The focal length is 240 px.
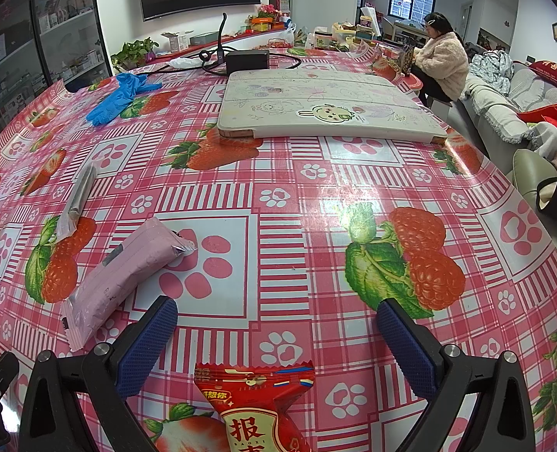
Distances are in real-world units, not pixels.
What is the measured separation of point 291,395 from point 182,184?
0.14 m

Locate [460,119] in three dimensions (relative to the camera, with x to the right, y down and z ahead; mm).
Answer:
(1623, -960, 1518)

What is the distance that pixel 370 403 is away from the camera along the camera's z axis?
79mm

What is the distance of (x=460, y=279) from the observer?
11.4cm

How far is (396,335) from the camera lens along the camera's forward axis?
0.08 meters

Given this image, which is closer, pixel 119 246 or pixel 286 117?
pixel 119 246

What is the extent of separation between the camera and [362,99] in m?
0.23

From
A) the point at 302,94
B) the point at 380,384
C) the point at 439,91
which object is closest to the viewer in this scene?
the point at 380,384

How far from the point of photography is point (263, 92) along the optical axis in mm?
232

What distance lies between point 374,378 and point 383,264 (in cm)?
6.1

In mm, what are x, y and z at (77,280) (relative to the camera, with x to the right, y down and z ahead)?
(-128, 34, 110)

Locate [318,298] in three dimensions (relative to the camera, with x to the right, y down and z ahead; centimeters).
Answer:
(2.0, 3.5, 11.1)

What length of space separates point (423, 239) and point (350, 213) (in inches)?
2.03

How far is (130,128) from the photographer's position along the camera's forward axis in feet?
0.72

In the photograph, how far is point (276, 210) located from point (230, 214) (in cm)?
2.8

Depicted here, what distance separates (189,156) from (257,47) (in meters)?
2.92

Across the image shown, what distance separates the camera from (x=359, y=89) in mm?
255

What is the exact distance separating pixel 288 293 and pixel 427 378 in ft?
0.24

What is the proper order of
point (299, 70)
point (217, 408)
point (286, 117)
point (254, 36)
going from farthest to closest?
point (254, 36) > point (299, 70) > point (286, 117) > point (217, 408)

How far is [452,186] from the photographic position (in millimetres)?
164

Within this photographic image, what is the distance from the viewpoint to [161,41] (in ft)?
4.66

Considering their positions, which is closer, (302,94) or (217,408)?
(217,408)

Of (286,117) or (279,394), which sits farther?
(286,117)
